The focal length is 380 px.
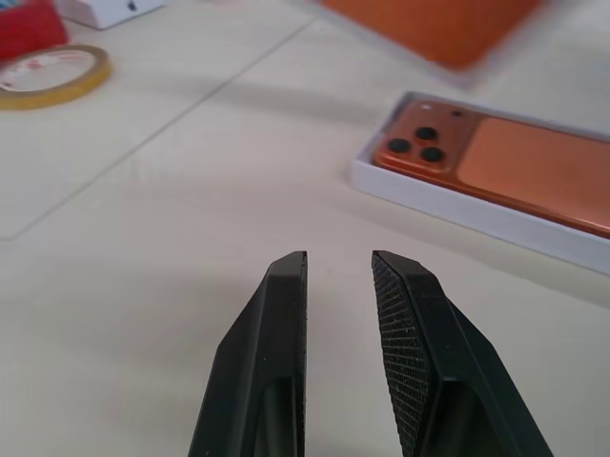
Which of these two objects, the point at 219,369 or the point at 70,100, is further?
the point at 70,100

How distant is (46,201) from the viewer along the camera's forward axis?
0.236 metres

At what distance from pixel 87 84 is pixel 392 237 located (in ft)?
0.959

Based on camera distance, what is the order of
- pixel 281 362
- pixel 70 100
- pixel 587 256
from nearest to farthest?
pixel 281 362, pixel 587 256, pixel 70 100

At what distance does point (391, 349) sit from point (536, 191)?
155 millimetres

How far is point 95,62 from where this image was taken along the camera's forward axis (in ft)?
1.115

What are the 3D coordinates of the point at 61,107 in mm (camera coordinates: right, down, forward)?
(-205, -103, 310)

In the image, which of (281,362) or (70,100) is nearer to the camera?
(281,362)

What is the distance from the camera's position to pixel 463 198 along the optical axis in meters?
0.200

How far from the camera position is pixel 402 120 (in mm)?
238

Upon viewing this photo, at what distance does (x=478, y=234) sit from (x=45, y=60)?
0.411m

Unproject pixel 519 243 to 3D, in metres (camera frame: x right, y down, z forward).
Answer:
(0.114, 0.007, 0.198)

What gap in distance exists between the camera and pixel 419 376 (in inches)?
2.50

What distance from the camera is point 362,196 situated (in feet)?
0.761

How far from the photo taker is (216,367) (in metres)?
0.063

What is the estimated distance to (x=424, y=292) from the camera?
0.238 feet

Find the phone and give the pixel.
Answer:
(496, 162)

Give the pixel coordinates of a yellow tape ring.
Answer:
(48, 77)

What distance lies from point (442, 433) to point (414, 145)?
185mm
